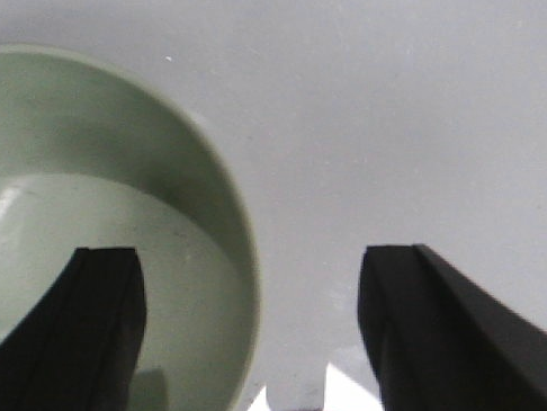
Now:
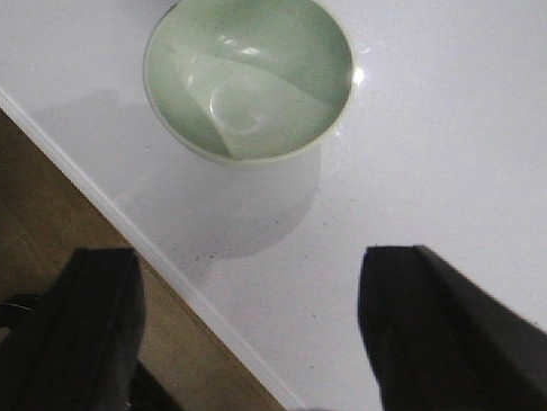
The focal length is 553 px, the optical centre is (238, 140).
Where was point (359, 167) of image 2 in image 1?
[323, 332]
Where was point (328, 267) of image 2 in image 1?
out of view
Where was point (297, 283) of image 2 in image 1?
out of view
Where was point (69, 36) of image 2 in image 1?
out of view
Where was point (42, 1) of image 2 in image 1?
out of view
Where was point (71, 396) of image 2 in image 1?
on the gripper
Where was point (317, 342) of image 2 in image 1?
out of view
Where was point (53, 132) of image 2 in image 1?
out of view
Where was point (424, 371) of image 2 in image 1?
on the gripper
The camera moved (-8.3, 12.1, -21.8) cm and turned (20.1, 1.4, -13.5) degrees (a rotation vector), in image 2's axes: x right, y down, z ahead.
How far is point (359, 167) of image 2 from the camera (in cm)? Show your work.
Same point in image 1: (323, 332)
Lens distortion: small
With the camera's turn undone = (323, 332) rotated by (-20.1, -1.4, 13.5) degrees = (243, 607)
Parallax in y = 607 − 167 = 440 px
Pixels from centre = 607 − 140 = 467 px
Depth = (focal length × move down − pixels from centre × move ahead) ÷ parallax = (553 × 12.1 − 467 × (-21.8)) ÷ 440 = (6691.3 − (-10180.6)) ÷ 440 = 16871.9 ÷ 440 = 38.3 cm
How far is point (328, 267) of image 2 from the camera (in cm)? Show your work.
Same point in image 1: out of view, so can't triangulate
Depth by eye ≈ 35.7 cm
